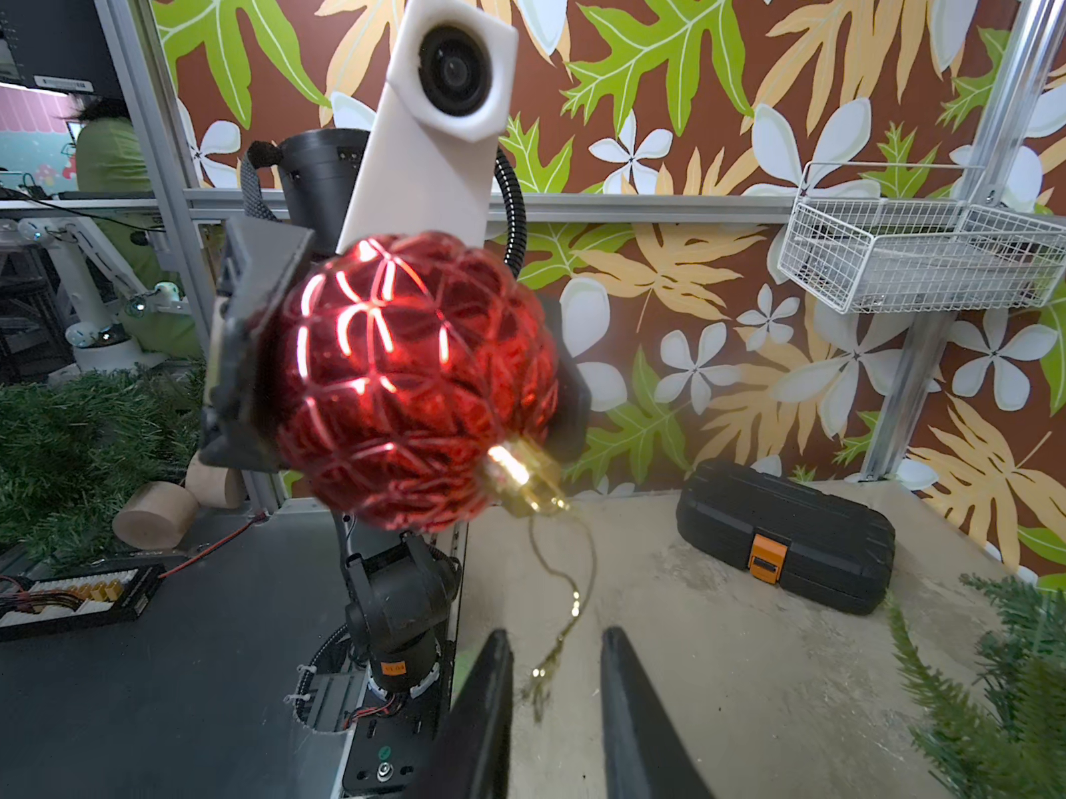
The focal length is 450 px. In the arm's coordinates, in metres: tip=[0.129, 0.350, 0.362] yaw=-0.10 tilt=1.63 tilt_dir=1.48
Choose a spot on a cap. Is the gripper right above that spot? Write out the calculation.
Cap: at (526, 477)
Where the gripper would land: (557, 654)
Offset right in the picture ≈ -0.007 m
Offset up in the picture ≈ -0.003 m
Picture right, in the arm's axes = (cos(yaw), sin(yaw)) = (cos(-0.10), sin(-0.10)) = (0.995, -0.100)
Picture up, in the arm's axes = (-sin(yaw), cos(yaw)) = (0.100, 0.995)
Move = offset right · picture right + offset up · picture up = -0.007 · (0.995, -0.100) + (-0.003) · (0.100, 0.995) = (-0.007, -0.002) m
Goal = tip + move = (0.129, 0.350) + (-0.007, -0.002) = (0.122, 0.348) m
Length of the move = √((-0.007)² + (-0.002)²) = 0.007 m
Lined up (within 0.02 m)? 0.007 < 0.02, so yes
